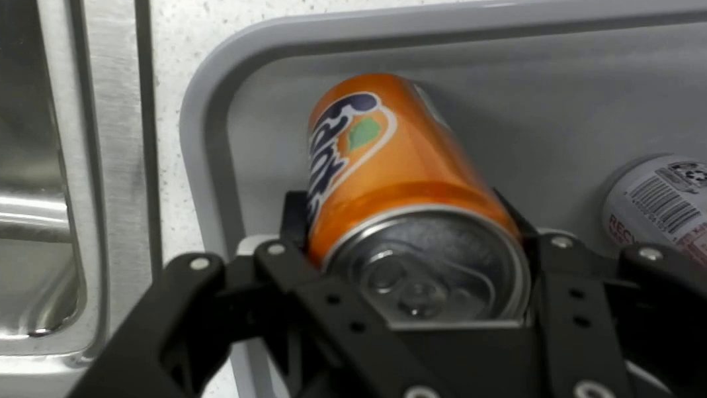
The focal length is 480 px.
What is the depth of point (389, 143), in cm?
14.9
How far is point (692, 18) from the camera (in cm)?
21.1
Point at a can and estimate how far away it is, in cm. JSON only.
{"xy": [413, 232], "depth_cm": 12.5}
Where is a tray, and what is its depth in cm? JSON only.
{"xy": [569, 78], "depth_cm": 22.6}
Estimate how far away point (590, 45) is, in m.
0.218
